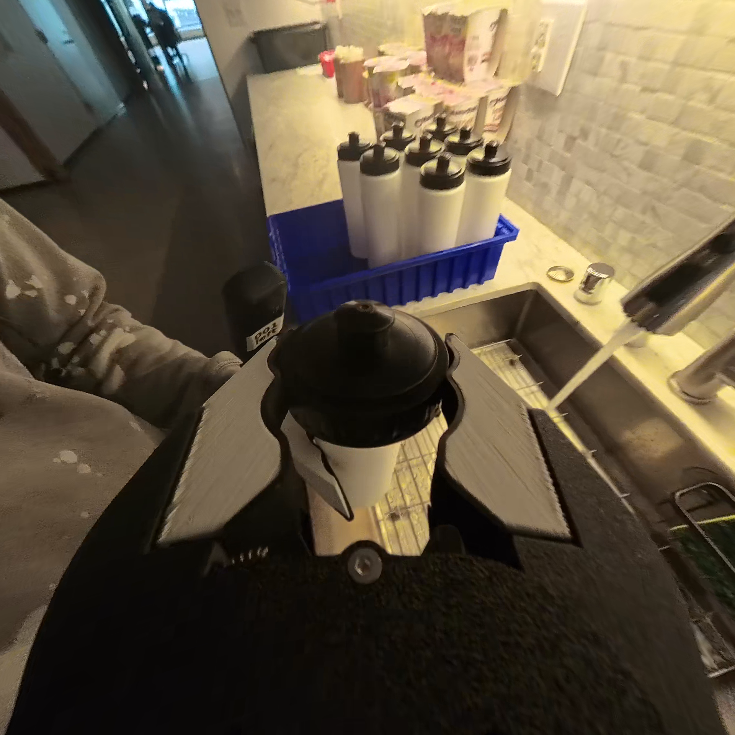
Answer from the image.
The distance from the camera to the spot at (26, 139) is 3.32 m.
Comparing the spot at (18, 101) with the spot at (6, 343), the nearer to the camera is the spot at (6, 343).
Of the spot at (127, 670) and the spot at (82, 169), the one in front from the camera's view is the spot at (127, 670).
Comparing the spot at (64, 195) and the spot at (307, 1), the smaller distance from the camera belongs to the spot at (307, 1).
